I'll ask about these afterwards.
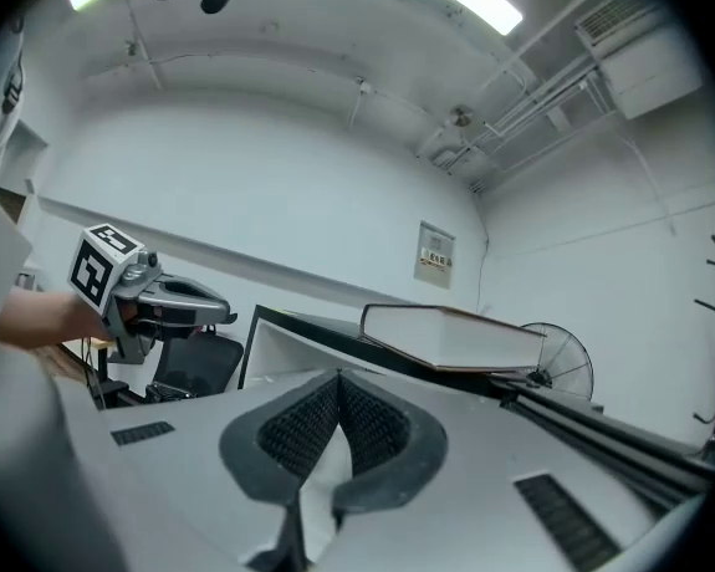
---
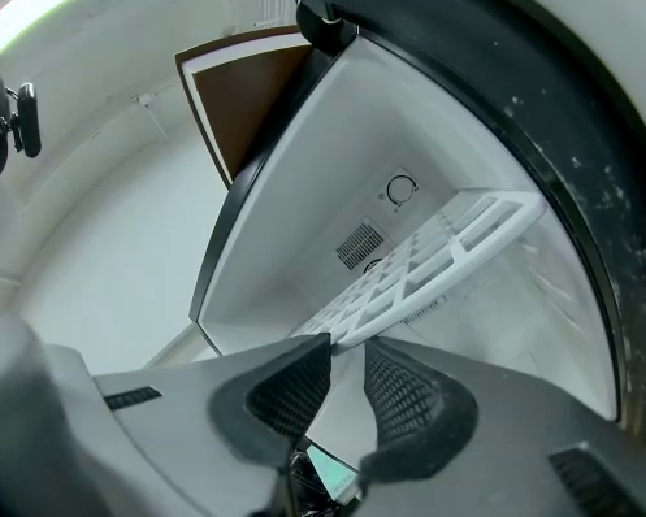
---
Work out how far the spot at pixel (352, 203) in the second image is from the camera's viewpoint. About 0.3 metres.
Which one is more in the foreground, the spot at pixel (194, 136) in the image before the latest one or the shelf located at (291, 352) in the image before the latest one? The shelf located at (291, 352) in the image before the latest one.
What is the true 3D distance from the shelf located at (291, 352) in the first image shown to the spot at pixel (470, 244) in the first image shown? About 2.1 metres.
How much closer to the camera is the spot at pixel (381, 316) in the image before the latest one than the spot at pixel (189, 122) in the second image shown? 1.2 metres.
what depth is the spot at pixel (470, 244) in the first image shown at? About 1.8 metres.
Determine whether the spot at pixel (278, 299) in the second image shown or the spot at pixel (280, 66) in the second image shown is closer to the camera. The spot at pixel (280, 66) in the second image shown.
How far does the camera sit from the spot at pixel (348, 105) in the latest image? About 0.1 metres.
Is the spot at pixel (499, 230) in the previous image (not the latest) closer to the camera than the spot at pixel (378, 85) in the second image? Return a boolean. False
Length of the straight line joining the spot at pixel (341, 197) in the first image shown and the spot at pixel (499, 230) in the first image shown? About 1.7 metres.
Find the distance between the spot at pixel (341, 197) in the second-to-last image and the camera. About 1.4 metres.
